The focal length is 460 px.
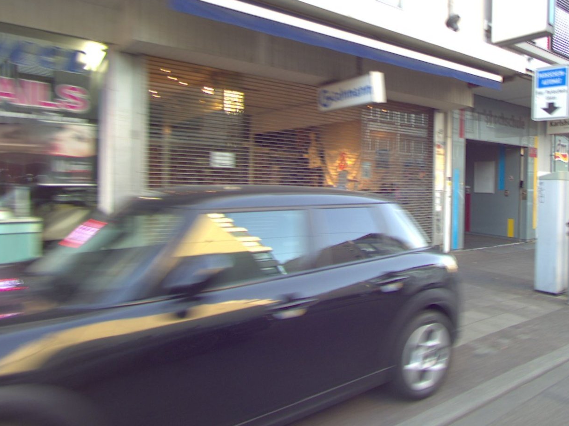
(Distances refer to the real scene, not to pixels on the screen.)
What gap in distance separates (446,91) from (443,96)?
13 cm

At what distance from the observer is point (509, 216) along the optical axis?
1182 centimetres

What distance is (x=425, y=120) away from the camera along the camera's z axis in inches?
370

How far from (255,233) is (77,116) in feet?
11.0

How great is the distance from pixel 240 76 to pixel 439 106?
4.51 meters

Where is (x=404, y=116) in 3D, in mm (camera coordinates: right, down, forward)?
(2641, -2051, 9849)

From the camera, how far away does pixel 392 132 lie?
8317 millimetres

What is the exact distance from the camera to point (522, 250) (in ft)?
32.2

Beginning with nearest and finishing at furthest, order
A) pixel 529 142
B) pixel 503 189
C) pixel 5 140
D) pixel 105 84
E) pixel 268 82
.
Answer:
pixel 5 140, pixel 105 84, pixel 268 82, pixel 529 142, pixel 503 189

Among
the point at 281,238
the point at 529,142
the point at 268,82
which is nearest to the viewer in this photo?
the point at 281,238

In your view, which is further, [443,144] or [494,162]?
[494,162]

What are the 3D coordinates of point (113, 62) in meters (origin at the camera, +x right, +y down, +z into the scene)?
(-2.06, -1.76, 5.79)

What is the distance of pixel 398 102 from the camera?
29.0 feet

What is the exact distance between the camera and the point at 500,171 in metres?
12.0

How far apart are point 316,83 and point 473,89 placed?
3.59 m

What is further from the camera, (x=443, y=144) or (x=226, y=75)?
(x=443, y=144)

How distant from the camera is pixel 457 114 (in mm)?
9461

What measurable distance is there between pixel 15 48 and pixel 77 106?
804 mm

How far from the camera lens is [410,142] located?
9708mm

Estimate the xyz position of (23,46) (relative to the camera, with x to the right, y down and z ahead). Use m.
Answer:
(-2.82, -1.76, 5.30)

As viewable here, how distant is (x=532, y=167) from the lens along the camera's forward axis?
11355 mm

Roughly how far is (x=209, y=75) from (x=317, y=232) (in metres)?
4.38

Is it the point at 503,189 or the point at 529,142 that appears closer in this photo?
the point at 529,142
